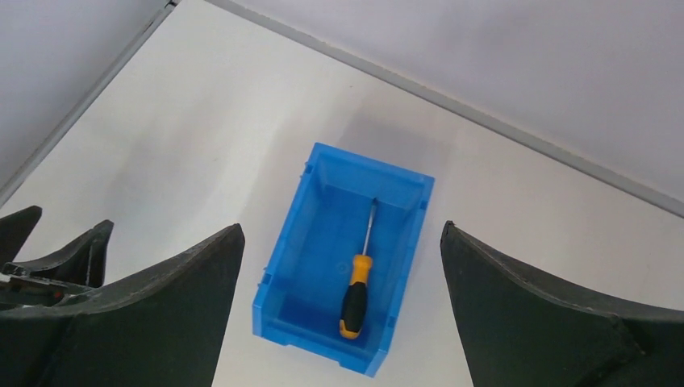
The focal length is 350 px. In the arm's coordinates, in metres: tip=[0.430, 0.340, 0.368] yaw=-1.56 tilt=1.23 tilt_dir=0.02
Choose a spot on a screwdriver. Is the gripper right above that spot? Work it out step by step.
Screwdriver: at (355, 295)
Going straight down, the gripper lands at: (345, 289)
Offset right in the image ≈ 0.012 m
Offset up in the image ≈ -0.009 m
Image right, in the arm's axes = (cos(yaw), sin(yaw)) = (cos(-1.56), sin(-1.56)) = (0.011, -1.000)
Image up, in the arm's axes = (-sin(yaw), cos(yaw)) = (1.000, 0.011)
Move = offset right × image right + offset up × image up = 0.012 × (0.011, -1.000) + (-0.009) × (1.000, 0.011) = (-0.009, -0.012) m
New position = tip + move = (0.430, 0.340) + (-0.009, -0.012) = (0.421, 0.328) m
Distance to move = √((-0.009)² + (-0.012)²) = 0.015 m
Lined up (within 0.02 m)? 0.015 < 0.02, so yes
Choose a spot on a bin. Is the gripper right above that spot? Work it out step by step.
Bin: at (282, 246)
Going straight down, the gripper lands at: (345, 289)
Offset right in the image ≈ -0.070 m
Offset up in the image ≈ 0.039 m
Image right, in the arm's axes = (cos(yaw), sin(yaw)) = (cos(-1.56), sin(-1.56)) = (0.011, -1.000)
Image up, in the arm's axes = (-sin(yaw), cos(yaw)) = (1.000, 0.011)
Move = offset right × image right + offset up × image up = -0.070 × (0.011, -1.000) + 0.039 × (1.000, 0.011) = (0.038, 0.070) m
New position = tip + move = (0.430, 0.340) + (0.038, 0.070) = (0.468, 0.410) m
Distance to move = √(0.038² + 0.070²) = 0.080 m
Lined up (within 0.02 m)? 0.080 ≥ 0.02, so no
